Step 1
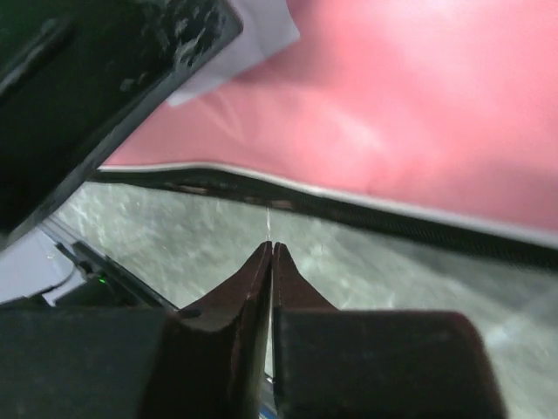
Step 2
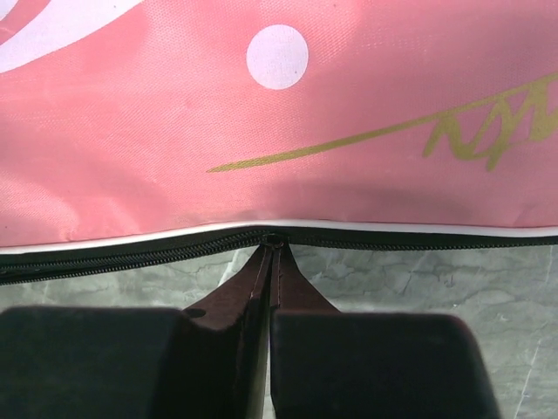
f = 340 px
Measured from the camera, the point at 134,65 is 10.6 cm away.
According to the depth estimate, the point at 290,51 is 10.4 cm from the camera.
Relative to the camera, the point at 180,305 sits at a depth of 16.6 cm.
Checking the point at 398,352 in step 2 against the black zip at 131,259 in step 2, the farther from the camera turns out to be the black zip at 131,259 in step 2.
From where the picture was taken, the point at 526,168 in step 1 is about 10.5 cm away.
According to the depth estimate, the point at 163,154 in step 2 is 12.2 cm from the camera.
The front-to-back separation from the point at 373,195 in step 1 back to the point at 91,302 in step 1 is 24.7 cm.
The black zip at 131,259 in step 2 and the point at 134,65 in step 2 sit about 8.0 cm from each other.
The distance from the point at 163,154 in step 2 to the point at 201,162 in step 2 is 1.4 cm.
